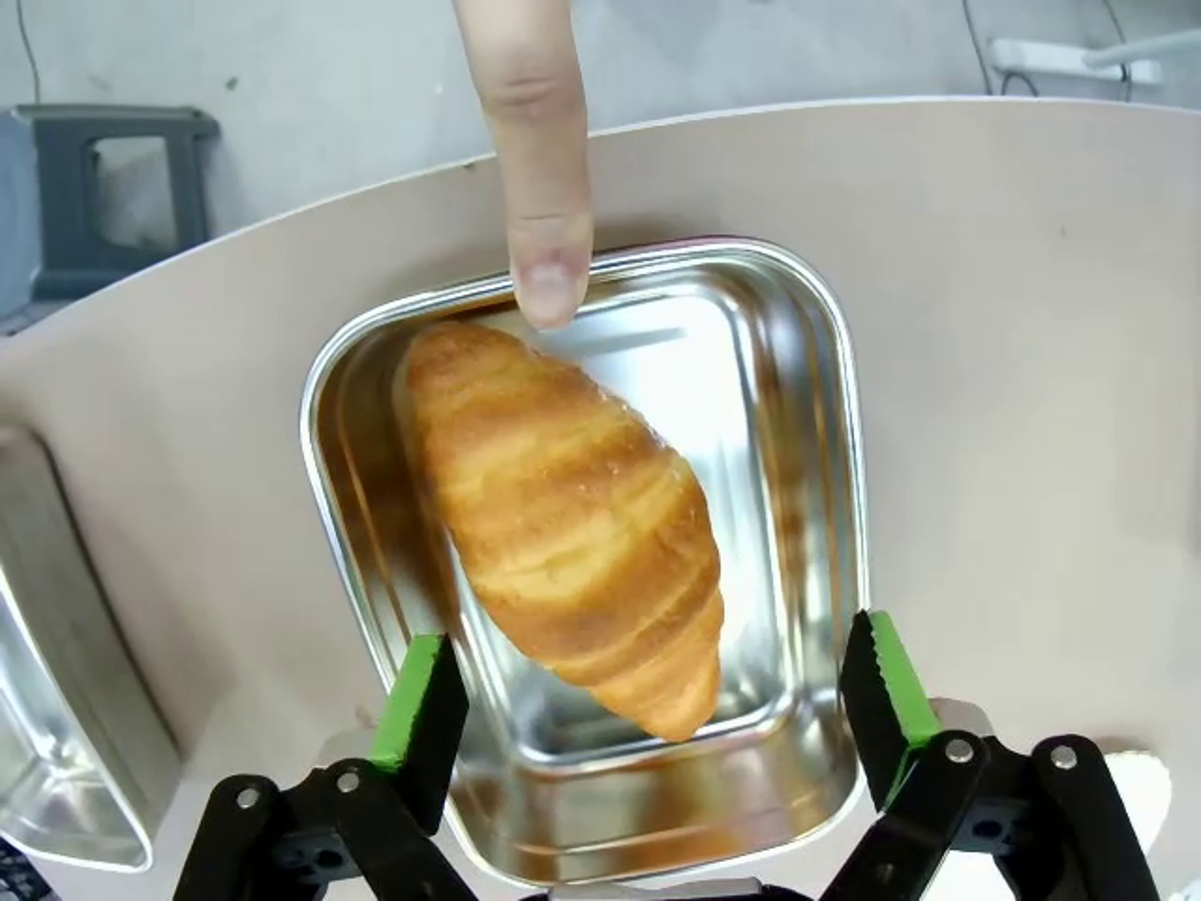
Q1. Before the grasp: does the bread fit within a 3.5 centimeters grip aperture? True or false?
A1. false

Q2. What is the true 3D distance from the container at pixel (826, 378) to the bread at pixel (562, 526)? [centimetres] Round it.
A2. It comes to 7 centimeters.

